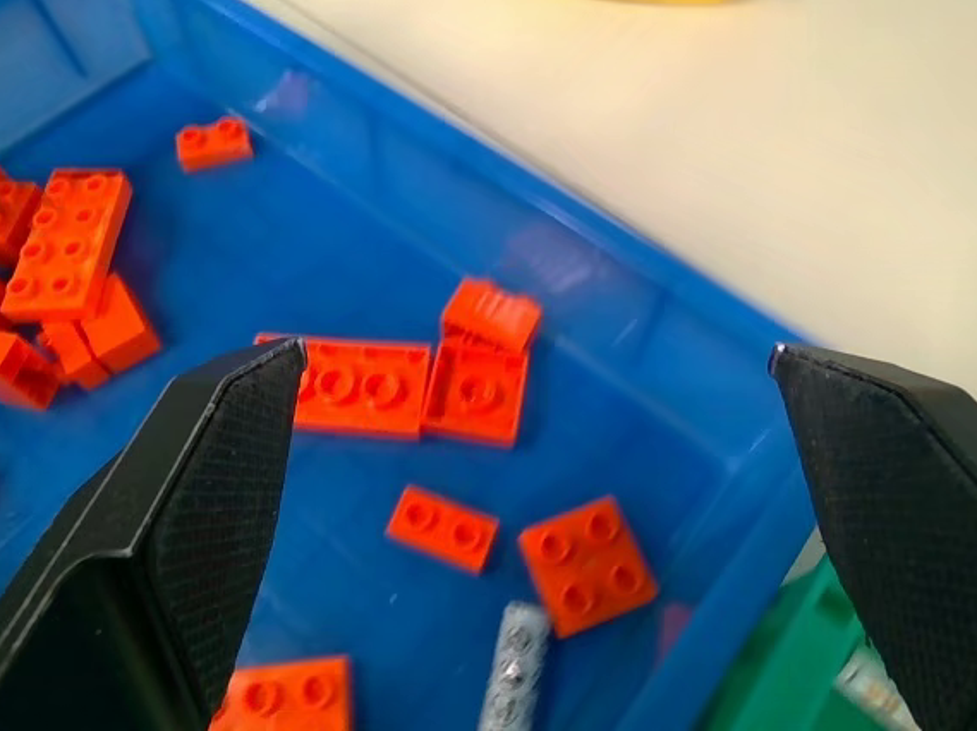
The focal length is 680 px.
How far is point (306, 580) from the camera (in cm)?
19.1
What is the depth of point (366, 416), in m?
0.212
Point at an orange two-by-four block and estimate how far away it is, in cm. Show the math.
Location: (584, 558)
Edges: (536, 587), (635, 545)
Apparent size = sqrt((635 - 536)^2 + (587 - 545)^2) = 108 px
Physical size ≈ 3.0 cm
Depth = focal length * physical size / apparent size = 680 * 3.0 / 108 = 18.9 cm
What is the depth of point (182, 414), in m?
0.071
